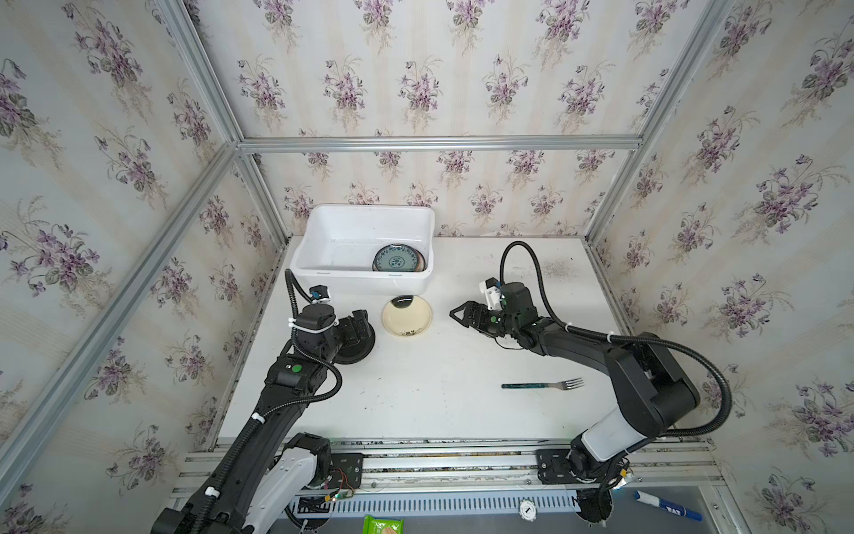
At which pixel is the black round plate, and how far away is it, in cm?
(361, 347), 93.4 cm
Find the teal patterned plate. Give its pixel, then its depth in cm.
(393, 257), 111.6 cm
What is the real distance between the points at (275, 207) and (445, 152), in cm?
62.7
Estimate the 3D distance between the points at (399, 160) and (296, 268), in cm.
47.9
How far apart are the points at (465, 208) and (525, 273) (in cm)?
31.8
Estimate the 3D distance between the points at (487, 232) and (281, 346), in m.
0.897
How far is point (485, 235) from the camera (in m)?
1.284
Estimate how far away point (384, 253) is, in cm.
112.2
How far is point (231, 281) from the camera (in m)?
0.957
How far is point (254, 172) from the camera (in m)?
1.026
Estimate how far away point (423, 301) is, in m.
1.036
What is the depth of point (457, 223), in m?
1.252
